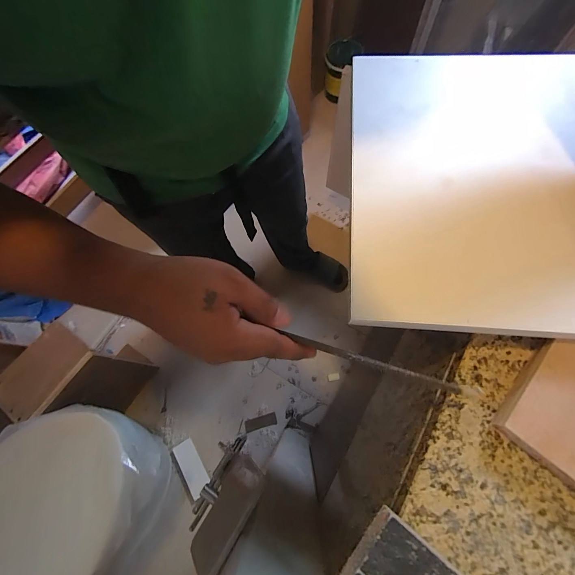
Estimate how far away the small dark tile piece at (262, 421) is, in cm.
105.5
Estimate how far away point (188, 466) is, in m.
1.00
